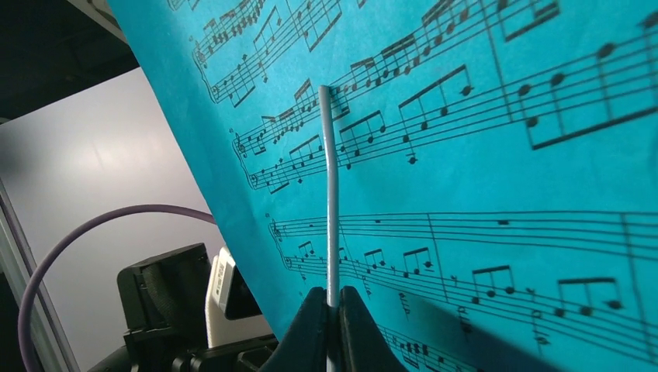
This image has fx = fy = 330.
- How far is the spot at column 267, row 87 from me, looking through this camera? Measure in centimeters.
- Depth: 10.9 cm.
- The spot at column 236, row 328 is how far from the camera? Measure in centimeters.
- That's 20.6 cm.
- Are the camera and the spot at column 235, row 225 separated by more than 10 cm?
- Yes
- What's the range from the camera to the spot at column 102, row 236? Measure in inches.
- 24.9 in.
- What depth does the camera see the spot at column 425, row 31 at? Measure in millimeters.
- Depth: 63 mm.
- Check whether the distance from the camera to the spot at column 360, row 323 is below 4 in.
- Yes
